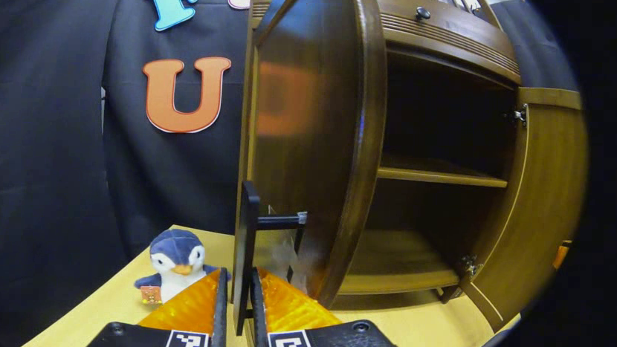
> How far away from the viewer does the point at (x=106, y=166) sit in centimetres?
58.9 centimeters
> Measure the straight-line distance from the point at (x=387, y=210) to the point at (x=305, y=244). Give it in centimetres.
61.2 centimeters
> Check whether the point at (x=359, y=224) lies at a greater depth than the point at (x=387, y=210). Return a boolean.
False
